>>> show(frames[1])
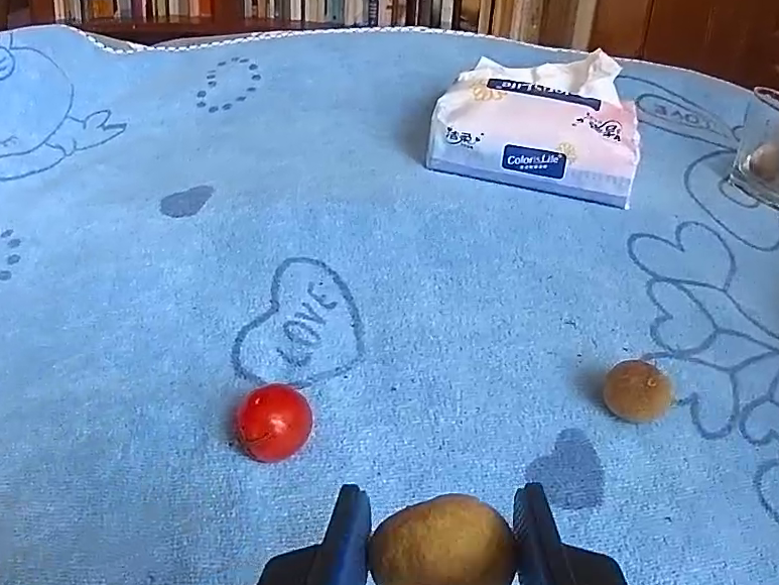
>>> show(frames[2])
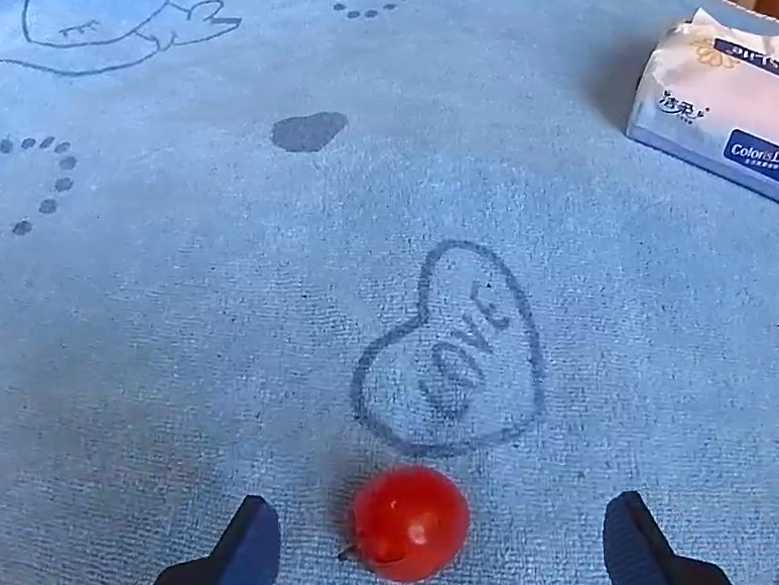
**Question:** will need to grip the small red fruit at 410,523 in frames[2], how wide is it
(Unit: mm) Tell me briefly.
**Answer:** About 27 mm across.

